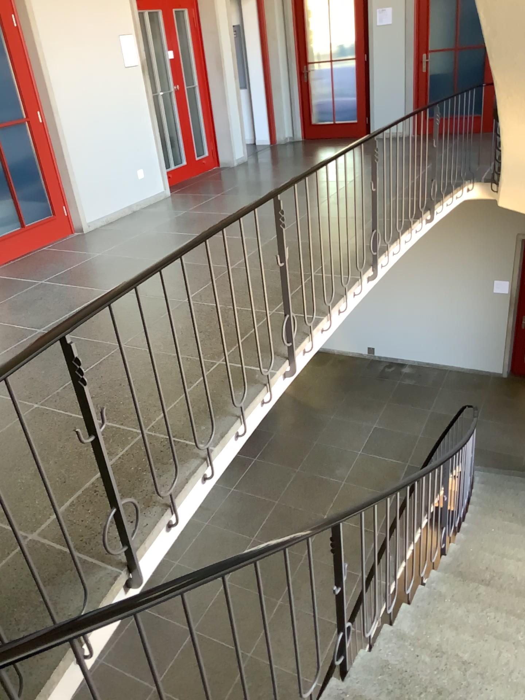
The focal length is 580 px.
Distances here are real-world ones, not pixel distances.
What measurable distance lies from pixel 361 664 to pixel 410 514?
2.83ft

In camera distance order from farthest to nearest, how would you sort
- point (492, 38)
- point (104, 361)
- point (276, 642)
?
point (104, 361), point (492, 38), point (276, 642)

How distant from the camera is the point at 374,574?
9.10 ft

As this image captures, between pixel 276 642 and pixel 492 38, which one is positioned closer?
pixel 276 642

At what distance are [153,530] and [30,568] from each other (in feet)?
1.39

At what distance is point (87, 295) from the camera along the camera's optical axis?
4305 mm

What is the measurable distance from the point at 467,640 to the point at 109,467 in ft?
6.83

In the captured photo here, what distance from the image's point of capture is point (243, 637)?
5.97 ft

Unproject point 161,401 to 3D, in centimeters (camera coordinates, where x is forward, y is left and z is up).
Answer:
(282, 49, -29)

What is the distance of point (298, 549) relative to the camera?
6.59 ft

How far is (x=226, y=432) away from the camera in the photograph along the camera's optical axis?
2668mm

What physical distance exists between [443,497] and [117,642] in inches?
109

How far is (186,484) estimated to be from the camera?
2395 mm

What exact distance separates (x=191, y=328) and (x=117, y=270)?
2.73 meters

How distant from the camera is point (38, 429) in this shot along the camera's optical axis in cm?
269

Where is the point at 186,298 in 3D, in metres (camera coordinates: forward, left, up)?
(2.27, 0.30, 0.17)

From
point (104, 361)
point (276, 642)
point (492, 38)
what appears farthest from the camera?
point (104, 361)

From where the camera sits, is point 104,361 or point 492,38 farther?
point 104,361

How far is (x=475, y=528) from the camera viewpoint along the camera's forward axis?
4.86 metres

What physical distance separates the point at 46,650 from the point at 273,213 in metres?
1.98

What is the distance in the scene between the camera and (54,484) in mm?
2314

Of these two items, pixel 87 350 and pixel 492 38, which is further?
pixel 87 350

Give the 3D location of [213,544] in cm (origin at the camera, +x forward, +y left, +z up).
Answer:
(261, 22, -91)
